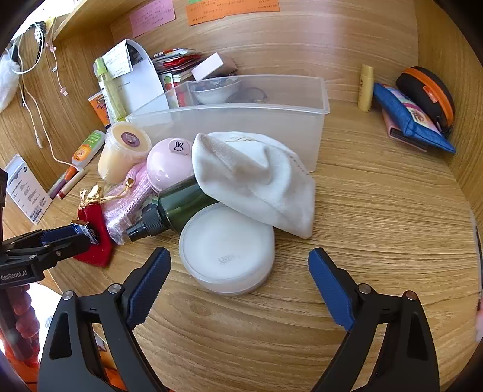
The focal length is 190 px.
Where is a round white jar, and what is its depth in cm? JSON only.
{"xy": [226, 250], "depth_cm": 11.3}
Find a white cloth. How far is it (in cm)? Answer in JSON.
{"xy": [254, 178], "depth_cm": 11.3}
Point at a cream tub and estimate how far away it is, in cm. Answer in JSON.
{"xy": [121, 151], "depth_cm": 18.4}
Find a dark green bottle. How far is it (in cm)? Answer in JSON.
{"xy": [178, 208], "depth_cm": 13.8}
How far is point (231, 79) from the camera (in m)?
0.275
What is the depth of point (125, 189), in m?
0.178
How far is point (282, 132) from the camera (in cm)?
16.5
